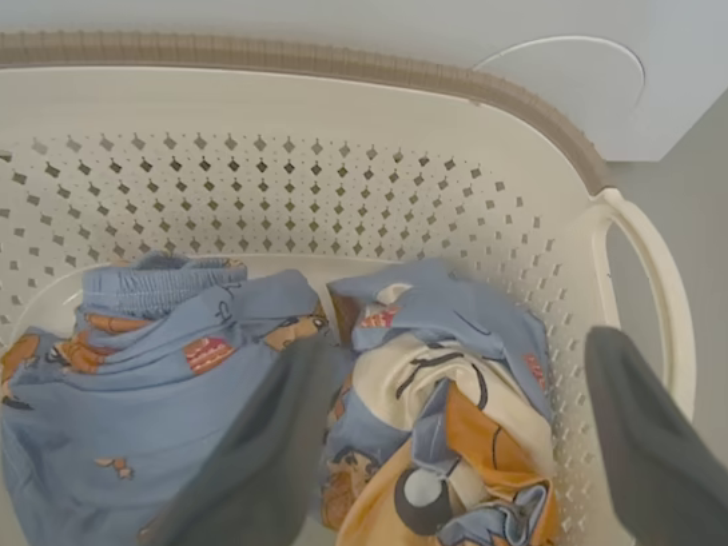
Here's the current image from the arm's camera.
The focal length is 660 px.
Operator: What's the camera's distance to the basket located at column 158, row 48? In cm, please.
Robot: 27.0 cm
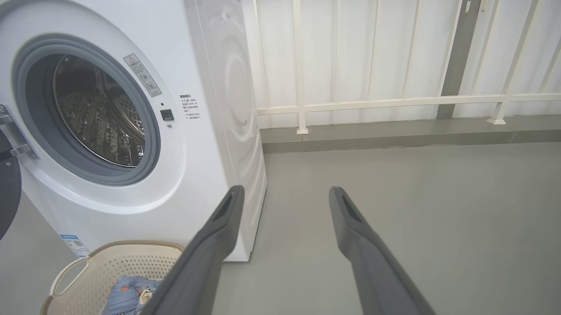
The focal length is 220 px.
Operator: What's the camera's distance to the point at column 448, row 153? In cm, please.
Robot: 108.8 cm
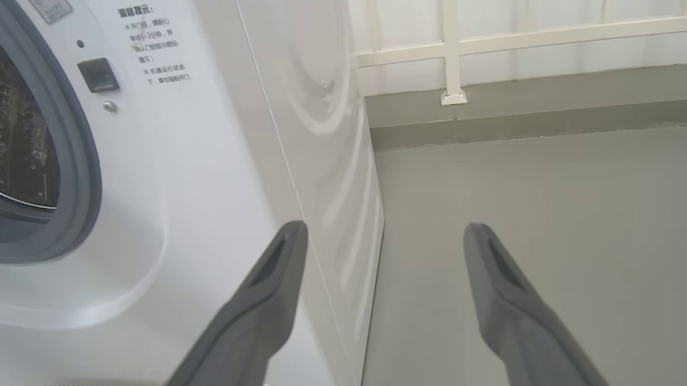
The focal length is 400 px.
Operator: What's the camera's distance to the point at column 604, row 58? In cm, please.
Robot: 111.0 cm
